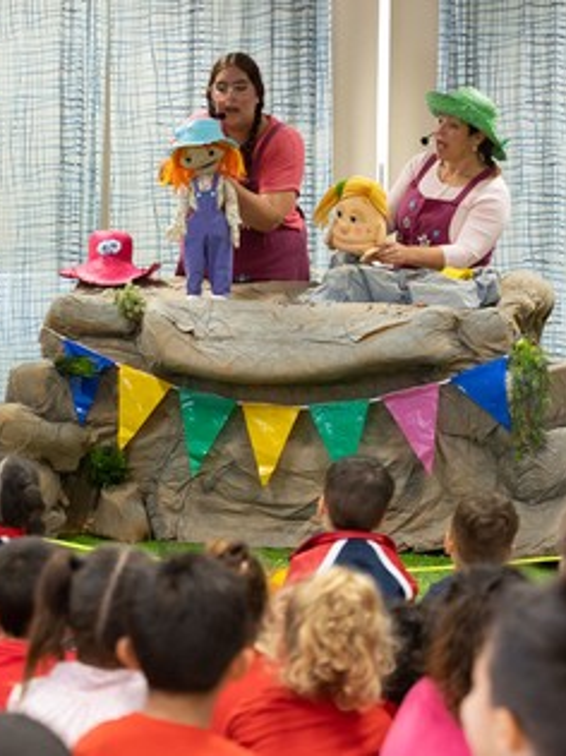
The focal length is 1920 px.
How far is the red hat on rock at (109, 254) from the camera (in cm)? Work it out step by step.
Opposite edges: (61, 270), (158, 270)
Physical size ~ 35.7 cm
Apparent size = 158 - 61 = 97 px
Distance = focal length * physical size / apparent size = 1920 * 35.7 / 97 = 706.6 cm
